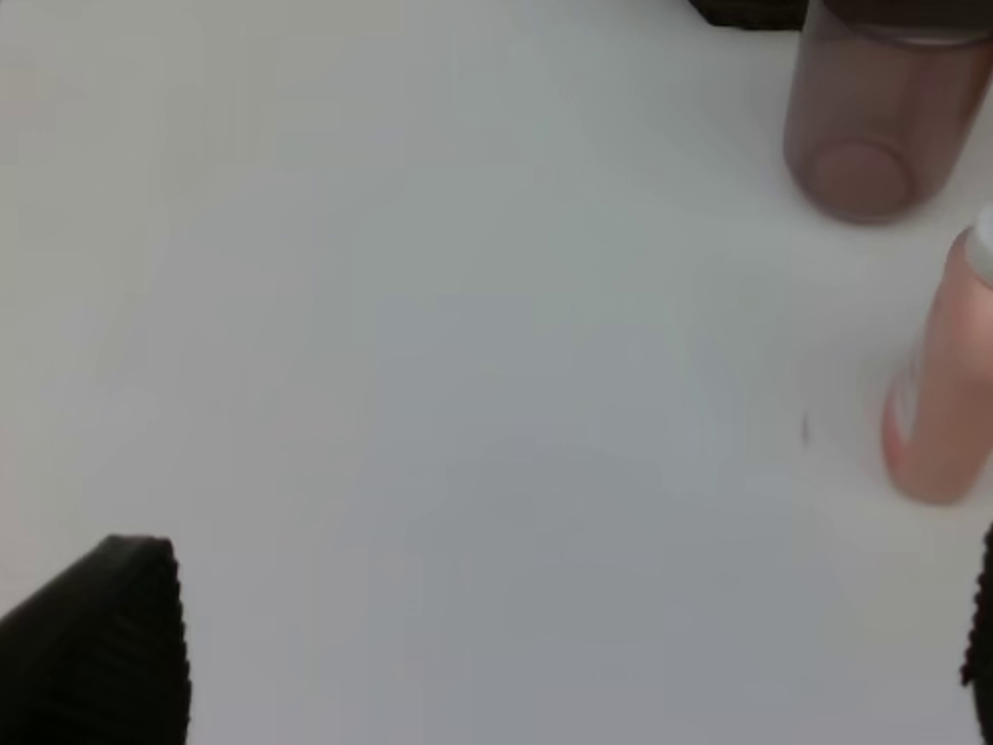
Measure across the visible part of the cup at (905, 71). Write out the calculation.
True span ≈ 6.4 cm
Opposite edges: (804, 28), (979, 104)
Apparent span = √((979 − 804)² + (104 − 28)²) = 191 px
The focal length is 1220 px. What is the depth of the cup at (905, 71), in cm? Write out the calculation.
Distance from the camera = focal length × true span ÷ apparent span = 1220 × 6.4 ÷ 191 = 40.9 cm
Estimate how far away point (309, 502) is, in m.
0.407
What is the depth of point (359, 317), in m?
0.449
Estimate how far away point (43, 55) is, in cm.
53.0
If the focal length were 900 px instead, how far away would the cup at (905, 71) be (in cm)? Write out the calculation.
Distance from the camera = focal length × true span ÷ apparent span = 900 × 6.4 ÷ 191 = 30.2 cm
